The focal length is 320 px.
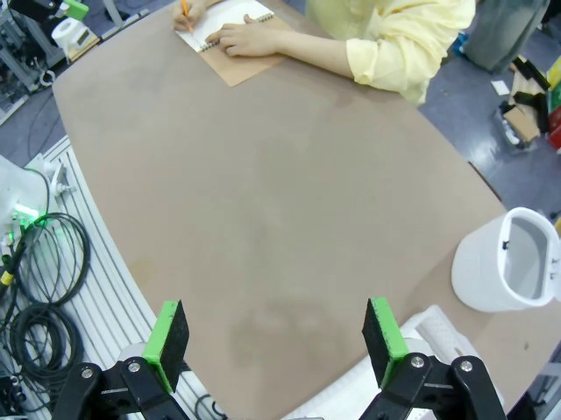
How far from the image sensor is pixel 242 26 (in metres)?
0.577

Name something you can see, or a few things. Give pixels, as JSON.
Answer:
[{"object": "white bin", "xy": [507, 263]}]

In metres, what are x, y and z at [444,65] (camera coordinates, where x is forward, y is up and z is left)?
(1.743, 1.014, -1.087)

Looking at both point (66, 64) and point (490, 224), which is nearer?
point (490, 224)

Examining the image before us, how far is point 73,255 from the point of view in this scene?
623mm

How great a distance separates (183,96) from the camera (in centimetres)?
57.5

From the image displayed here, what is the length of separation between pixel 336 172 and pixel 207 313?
0.997 feet

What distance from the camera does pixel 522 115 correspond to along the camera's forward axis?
4.797 ft

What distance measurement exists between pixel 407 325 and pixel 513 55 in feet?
7.246

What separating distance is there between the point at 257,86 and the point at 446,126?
1437 millimetres

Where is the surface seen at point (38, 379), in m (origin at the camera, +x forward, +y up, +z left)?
(0.498, -0.365, 0.548)

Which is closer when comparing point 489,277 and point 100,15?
point 489,277

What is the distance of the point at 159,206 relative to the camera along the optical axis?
1.662 ft

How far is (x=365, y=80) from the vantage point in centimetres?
53.3

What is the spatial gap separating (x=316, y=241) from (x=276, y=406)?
0.848 feet

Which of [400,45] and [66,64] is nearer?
[400,45]

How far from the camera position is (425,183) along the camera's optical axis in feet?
1.676

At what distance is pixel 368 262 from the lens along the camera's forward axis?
0.473m
